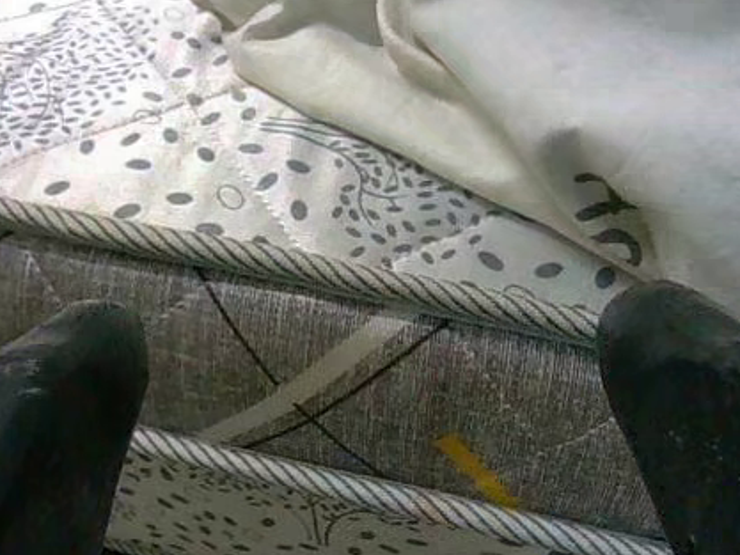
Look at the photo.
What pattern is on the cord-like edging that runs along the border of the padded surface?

Diagonal stripes

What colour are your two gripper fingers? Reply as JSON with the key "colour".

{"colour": "black"}

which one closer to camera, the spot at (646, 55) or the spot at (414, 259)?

The nearer one is the spot at (646, 55).

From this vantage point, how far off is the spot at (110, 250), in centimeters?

It's 22.4 centimeters away.

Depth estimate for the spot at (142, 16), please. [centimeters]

About 31.3 centimeters from the camera.

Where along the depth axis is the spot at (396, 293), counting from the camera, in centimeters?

The camera is 20.6 centimeters from the spot at (396, 293).

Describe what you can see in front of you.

I'm looking at the edge of what appears to be a mattress, with a pale patterned top, a grey side panel and striped cord-like edging. A loose, light-coloured cloth with some dark markings lies over the top on the right. My two gripper fingers are visible at the left and right.

